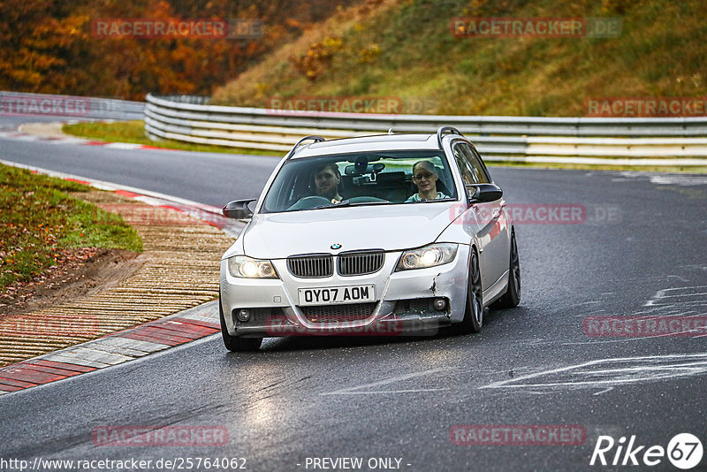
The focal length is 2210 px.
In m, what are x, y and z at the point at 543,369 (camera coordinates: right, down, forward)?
(1.24, 0.87, 14.38)

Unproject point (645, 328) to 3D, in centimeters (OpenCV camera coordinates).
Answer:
(224, 71, 1694)

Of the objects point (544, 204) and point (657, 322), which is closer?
point (657, 322)

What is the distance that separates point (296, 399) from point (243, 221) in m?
18.1

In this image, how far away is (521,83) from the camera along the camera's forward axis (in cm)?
6894

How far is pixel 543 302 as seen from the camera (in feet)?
66.1

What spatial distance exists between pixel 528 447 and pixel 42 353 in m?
7.64

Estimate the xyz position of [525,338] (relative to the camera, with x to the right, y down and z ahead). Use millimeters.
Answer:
(1296, 770, 16672)

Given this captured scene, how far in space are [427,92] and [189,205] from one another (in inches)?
1474

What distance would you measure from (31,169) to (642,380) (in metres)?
31.7

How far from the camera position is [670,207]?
33531 millimetres

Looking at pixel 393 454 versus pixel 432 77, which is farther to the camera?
pixel 432 77

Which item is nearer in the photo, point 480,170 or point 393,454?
point 393,454

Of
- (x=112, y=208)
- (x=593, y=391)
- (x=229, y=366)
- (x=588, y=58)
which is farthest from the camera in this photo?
(x=588, y=58)

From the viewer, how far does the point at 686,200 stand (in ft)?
115

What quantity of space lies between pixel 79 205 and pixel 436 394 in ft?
67.8

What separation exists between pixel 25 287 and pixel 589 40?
4929 centimetres

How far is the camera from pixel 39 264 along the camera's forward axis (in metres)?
25.0

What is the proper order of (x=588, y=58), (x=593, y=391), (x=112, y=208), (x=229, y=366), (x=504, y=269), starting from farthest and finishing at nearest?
1. (x=588, y=58)
2. (x=112, y=208)
3. (x=504, y=269)
4. (x=229, y=366)
5. (x=593, y=391)

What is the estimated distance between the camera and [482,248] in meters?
17.7

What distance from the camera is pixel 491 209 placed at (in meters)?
19.4

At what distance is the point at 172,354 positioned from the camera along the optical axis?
1731cm

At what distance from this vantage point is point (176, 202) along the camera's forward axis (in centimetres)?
3594
